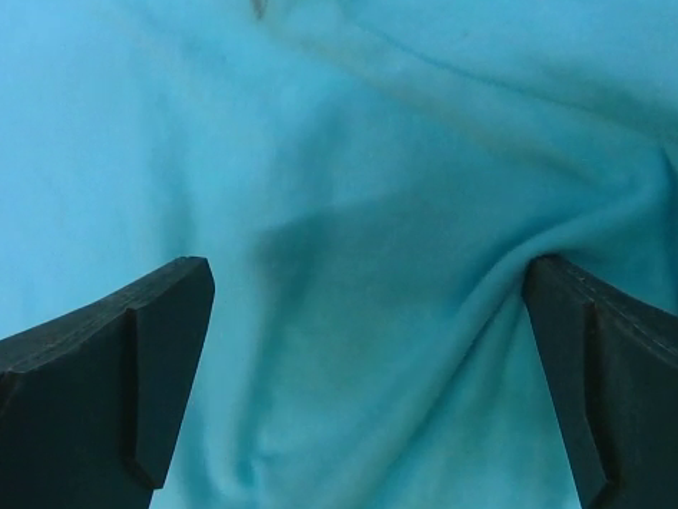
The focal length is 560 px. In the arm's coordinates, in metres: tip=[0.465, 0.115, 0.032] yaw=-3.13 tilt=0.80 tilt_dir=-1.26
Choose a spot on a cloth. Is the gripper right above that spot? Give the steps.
Cloth: pixel (478, 63)
Spot straight below the gripper: (386, 257)
Offset right in the picture ≈ 0.027 m
Offset up in the picture ≈ 0.055 m
Picture right, in the arm's axes = (cos(yaw), sin(yaw)) = (cos(-3.13), sin(-3.13)) = (-1.000, -0.012)
Picture up, in the arm's axes = (-sin(yaw), cos(yaw)) = (0.012, -1.000)
Move = offset right * picture right + offset up * picture up = 0.027 * (-1.000, -0.012) + 0.055 * (0.012, -1.000) = (-0.026, -0.055) m
Goal = tip + move = (0.465, 0.115) + (-0.026, -0.055) = (0.439, 0.060) m
Length of the move = sqrt((-0.026)^2 + (-0.055)^2) = 0.061 m
Lined up (within 0.02 m)? 0.061 >= 0.02, so no
